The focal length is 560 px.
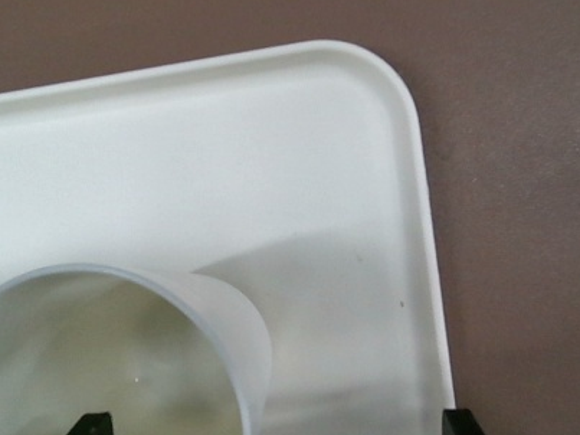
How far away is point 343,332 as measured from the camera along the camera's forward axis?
19.6 centimetres

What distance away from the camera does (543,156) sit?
0.620 ft

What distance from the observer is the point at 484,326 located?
0.191 meters

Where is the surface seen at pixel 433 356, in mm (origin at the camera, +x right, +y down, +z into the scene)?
(50, 48, 189)

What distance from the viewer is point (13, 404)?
0.515 ft

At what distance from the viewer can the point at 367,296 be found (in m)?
0.195

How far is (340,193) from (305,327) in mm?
49

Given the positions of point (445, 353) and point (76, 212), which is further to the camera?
point (76, 212)

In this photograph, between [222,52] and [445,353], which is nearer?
[445,353]

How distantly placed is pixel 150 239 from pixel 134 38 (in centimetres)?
7.6

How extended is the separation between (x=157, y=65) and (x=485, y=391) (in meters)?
0.168

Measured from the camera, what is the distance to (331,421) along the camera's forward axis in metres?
0.197

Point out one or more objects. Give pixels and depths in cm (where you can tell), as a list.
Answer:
- tray (325, 157): 19.8 cm
- cup (95, 404)

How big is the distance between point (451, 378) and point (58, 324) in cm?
12.8

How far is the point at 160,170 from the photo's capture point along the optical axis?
0.207 meters

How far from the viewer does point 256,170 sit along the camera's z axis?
202mm

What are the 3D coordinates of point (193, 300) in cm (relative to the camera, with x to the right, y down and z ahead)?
(-2.7, 2.3, 15.8)
